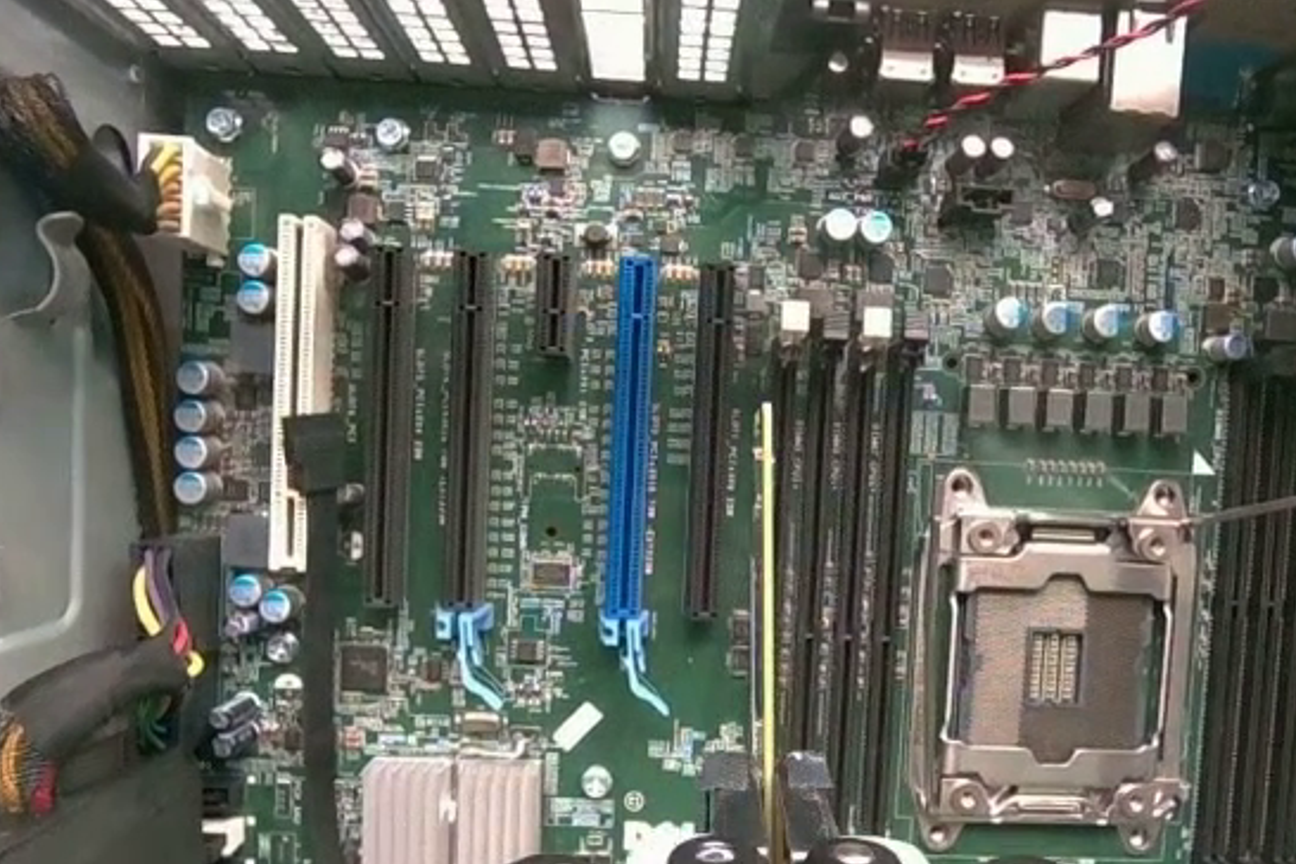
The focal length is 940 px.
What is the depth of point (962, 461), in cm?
24.9
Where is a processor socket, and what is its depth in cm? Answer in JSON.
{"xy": [1055, 615], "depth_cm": 24.9}
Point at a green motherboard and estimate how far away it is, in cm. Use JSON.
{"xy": [490, 186], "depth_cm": 23.9}
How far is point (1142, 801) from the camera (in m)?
0.250
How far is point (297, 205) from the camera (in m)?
0.236
